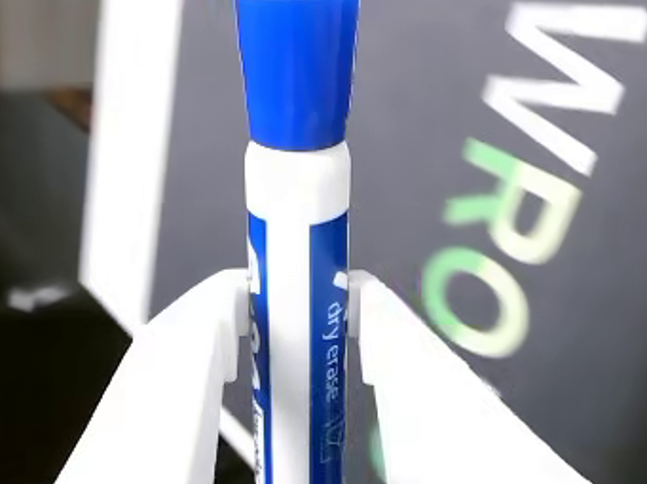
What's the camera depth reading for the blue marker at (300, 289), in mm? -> 121 millimetres
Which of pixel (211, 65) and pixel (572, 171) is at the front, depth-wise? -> pixel (572, 171)
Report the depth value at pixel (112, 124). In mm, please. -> 404 millimetres
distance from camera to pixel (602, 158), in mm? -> 202 millimetres
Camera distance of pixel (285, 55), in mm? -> 100 millimetres
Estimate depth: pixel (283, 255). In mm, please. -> 118 millimetres
